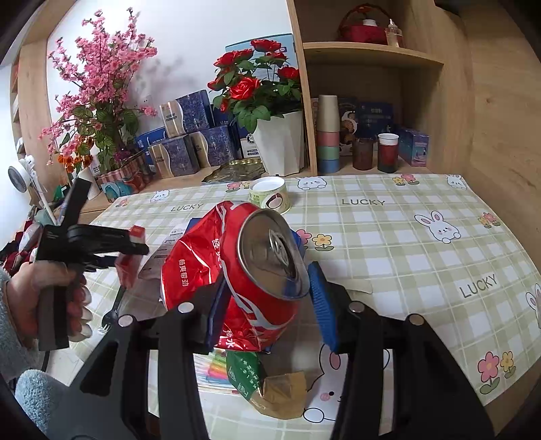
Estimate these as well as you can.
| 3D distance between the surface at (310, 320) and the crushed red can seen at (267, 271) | 144 millimeters |
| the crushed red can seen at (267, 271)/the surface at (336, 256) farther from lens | The surface at (336, 256) |
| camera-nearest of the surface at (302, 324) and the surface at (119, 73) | The surface at (302, 324) |
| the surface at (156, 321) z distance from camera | 67 millimeters |
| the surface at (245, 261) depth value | 101 millimeters |
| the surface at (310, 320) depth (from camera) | 209 millimeters |
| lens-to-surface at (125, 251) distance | 225 millimeters |
